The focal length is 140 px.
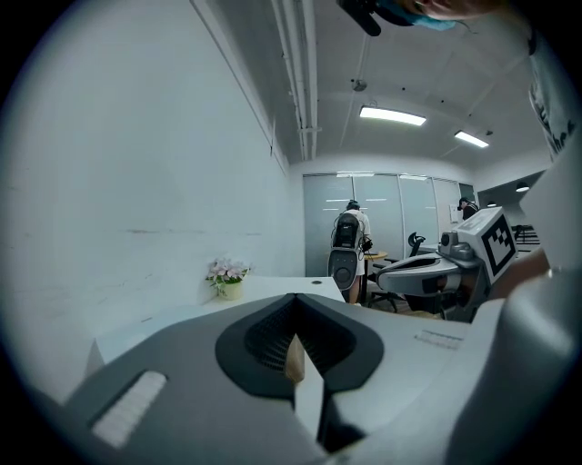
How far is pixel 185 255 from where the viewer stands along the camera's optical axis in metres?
0.425

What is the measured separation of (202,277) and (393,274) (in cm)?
63.1

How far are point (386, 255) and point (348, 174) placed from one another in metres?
1.649

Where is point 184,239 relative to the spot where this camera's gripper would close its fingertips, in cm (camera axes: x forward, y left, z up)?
(31.5, 39.8, 2.3)

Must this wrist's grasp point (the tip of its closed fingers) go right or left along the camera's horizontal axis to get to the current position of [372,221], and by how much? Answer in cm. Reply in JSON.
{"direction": "right", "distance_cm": 151.3}

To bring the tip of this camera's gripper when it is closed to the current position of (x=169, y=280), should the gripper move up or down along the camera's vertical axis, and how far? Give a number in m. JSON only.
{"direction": "down", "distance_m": 0.109}

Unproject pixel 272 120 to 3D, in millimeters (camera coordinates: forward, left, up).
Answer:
(1450, 241, 1402)

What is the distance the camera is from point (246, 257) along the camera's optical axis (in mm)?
898

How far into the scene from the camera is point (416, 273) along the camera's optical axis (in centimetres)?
12.7

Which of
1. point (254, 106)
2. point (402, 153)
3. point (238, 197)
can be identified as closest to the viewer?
point (238, 197)

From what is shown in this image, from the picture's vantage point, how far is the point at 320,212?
8.190 feet

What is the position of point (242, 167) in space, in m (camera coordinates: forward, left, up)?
(0.839, 0.327, 0.424)

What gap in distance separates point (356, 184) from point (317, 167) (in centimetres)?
82.4

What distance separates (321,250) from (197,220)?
2.224 meters

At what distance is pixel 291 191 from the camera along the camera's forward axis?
2.523 m

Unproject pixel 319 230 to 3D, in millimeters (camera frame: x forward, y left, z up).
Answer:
(2488, -517, 15)

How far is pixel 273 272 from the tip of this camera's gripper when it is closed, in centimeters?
141.0

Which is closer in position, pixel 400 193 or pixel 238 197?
pixel 238 197

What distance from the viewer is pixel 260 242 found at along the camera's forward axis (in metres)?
1.150

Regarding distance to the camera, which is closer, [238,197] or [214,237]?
[214,237]

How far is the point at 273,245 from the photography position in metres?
1.494

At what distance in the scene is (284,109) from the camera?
1.804m

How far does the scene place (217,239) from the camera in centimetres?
61.8

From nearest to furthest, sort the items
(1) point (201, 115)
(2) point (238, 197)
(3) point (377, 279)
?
(3) point (377, 279)
(1) point (201, 115)
(2) point (238, 197)

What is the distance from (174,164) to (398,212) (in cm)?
315.8

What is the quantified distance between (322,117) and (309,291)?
2.927 meters
